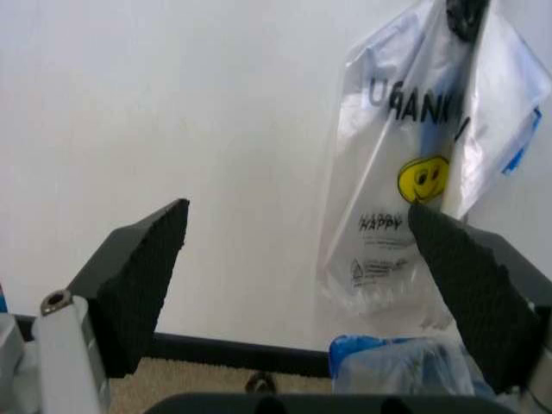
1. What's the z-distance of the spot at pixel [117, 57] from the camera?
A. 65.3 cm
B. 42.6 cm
B. 42.6 cm
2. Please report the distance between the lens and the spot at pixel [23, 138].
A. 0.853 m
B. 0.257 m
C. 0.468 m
C. 0.468 m
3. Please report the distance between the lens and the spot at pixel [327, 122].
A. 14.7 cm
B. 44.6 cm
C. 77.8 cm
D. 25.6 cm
B. 44.6 cm
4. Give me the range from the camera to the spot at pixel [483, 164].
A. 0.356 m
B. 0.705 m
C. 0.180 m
A. 0.356 m
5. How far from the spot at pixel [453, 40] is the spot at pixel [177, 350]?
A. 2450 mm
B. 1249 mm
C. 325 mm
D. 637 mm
D. 637 mm
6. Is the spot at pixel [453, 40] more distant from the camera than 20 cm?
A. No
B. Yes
B. Yes
